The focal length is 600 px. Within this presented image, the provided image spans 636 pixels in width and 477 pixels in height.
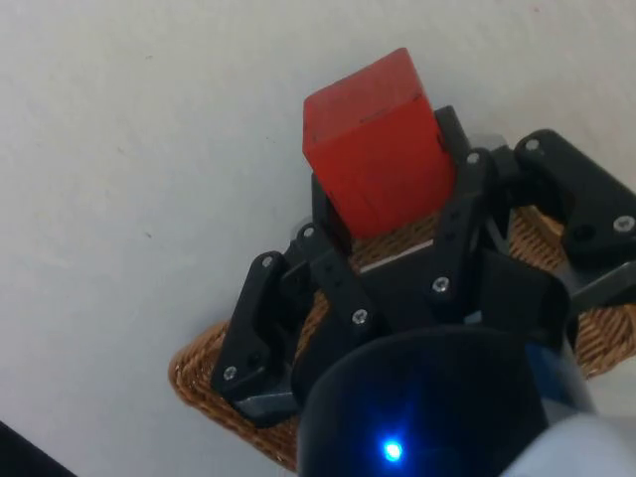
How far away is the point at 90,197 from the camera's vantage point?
44.5 centimetres

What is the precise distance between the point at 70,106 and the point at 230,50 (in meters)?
0.120

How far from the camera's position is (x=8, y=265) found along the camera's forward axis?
0.491 metres

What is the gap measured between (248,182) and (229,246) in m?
0.059

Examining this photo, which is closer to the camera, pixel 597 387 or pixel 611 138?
pixel 611 138

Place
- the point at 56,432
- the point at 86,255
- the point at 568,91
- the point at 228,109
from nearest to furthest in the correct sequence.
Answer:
1. the point at 568,91
2. the point at 228,109
3. the point at 86,255
4. the point at 56,432

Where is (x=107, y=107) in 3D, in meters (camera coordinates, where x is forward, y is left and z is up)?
(0.403, 0.141, 0.094)

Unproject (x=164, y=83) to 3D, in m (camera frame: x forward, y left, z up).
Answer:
(0.389, 0.100, 0.106)

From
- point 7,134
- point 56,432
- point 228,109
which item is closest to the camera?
point 228,109

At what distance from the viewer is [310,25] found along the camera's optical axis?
358mm

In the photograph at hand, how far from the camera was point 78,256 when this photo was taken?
0.477m

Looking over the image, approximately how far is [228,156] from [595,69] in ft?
0.767

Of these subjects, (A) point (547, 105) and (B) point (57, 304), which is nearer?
(A) point (547, 105)

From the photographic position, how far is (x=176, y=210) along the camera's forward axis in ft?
1.450

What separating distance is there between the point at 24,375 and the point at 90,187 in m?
0.230

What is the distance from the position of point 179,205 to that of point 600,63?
28.8 cm

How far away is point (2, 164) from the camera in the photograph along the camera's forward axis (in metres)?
0.438

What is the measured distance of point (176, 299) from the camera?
49.0cm

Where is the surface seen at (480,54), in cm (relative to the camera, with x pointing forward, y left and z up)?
(35.6, -9.4, 11.4)

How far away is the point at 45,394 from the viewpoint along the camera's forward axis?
0.575 metres

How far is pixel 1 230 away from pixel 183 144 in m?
0.174

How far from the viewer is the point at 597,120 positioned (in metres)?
0.370

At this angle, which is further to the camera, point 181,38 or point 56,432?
point 56,432
